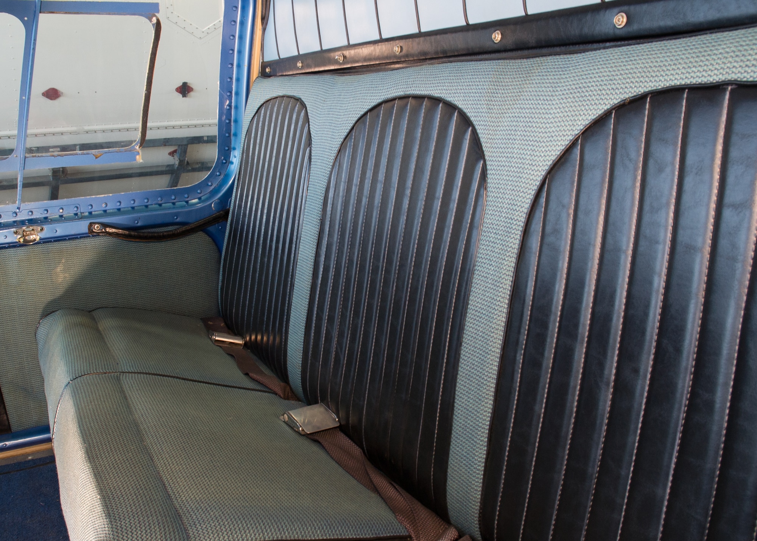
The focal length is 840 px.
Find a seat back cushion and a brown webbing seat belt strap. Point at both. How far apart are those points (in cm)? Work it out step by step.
Seat back cushion: at (396, 285), depth ≈ 108.4 cm
Brown webbing seat belt strap: at (249, 362), depth ≈ 144.4 cm
Difference in the image plane ≈ 28.2 cm
Depth difference = 144.4 - 108.4 = 36.0 cm
Straight-line distance = √(difference in the image plane² + depth difference²) = √(28.2² + 36.0²) = 45.7 cm
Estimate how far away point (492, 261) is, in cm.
93.8
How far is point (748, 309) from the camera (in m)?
0.755
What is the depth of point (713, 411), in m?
0.775
